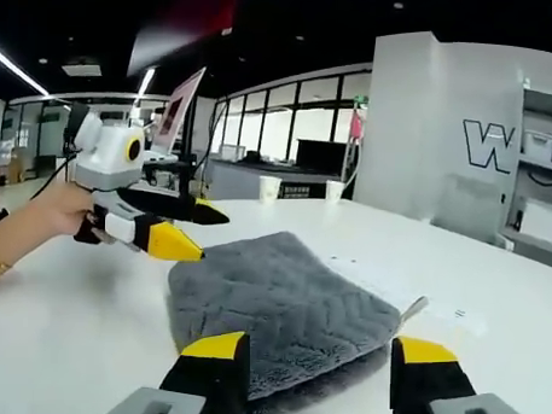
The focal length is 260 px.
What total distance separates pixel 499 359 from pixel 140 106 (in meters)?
6.67

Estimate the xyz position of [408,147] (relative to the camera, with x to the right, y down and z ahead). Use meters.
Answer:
(1.303, -0.614, 2.253)

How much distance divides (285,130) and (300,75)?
114.1 centimetres

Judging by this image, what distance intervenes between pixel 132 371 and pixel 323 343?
6.06 inches

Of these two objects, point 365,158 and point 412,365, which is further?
point 365,158

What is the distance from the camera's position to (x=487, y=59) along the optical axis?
5.237ft

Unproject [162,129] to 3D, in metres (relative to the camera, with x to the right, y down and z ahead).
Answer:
(-0.383, -0.257, 0.764)

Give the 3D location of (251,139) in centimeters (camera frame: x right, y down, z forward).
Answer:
(-56.5, -151.7, 559.9)

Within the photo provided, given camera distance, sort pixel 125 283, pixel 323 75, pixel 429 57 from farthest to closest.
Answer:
pixel 323 75, pixel 429 57, pixel 125 283

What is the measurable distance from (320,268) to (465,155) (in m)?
2.53

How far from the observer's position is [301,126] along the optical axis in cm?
445.0

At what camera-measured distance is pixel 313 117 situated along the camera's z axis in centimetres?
421.1

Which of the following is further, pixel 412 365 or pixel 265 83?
pixel 265 83

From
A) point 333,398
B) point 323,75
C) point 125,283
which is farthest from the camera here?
point 323,75

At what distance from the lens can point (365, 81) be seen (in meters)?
3.33

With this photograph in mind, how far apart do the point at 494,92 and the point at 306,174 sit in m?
2.16

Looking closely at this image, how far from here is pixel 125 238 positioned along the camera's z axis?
183mm

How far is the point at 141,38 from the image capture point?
0.70m

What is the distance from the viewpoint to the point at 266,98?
16.975 ft

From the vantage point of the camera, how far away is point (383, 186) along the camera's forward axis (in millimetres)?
2478

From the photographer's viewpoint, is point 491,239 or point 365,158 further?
point 365,158

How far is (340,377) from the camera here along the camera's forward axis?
168mm

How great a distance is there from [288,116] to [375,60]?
241.5 cm
